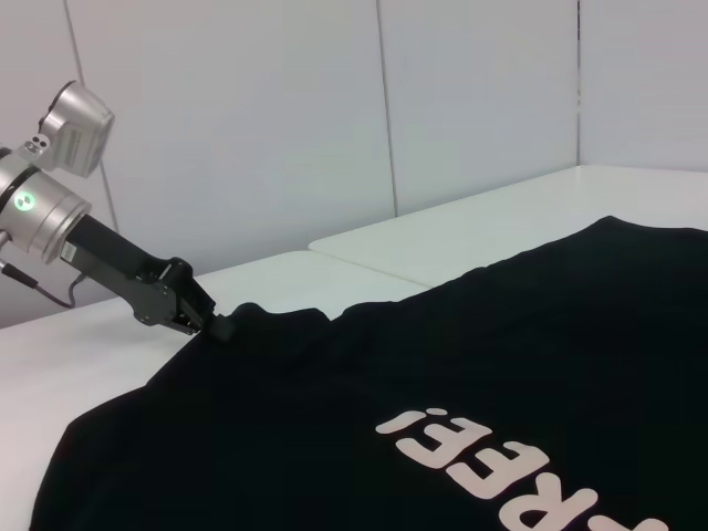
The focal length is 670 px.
the spot at column 360, row 70 camera range (metres): 0.910
closer one (the spot at column 270, row 372, the spot at column 41, row 487): spot at column 41, row 487
the spot at column 420, row 129 z distance from camera (metres): 0.979
excess range of the spot at column 630, row 153 relative to the spot at column 169, row 25 (metres): 0.299
distance camera to the spot at column 168, row 293 (metres): 0.549
